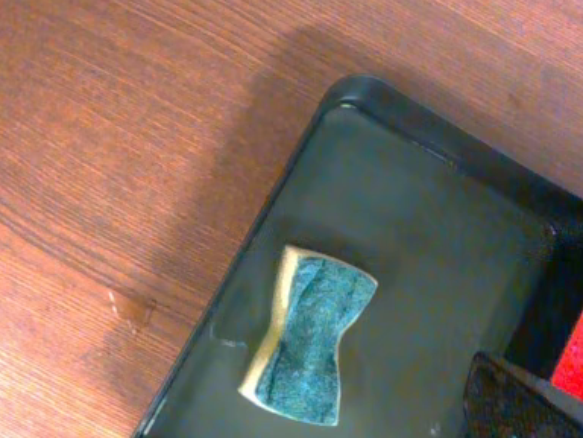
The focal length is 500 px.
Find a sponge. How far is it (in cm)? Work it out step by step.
Pixel: (324, 289)
Endpoints: (285, 415), (335, 259)
Size in the image = √((335 - 285)² + (415 - 259)²) = 164 px
Real size ≈ 9.0 cm
Distance from the camera = focal length × real size / size in the image = 500 × 9.0 / 164 = 27.4 cm
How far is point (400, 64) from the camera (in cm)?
32.8
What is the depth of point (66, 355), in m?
0.29
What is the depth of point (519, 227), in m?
0.32
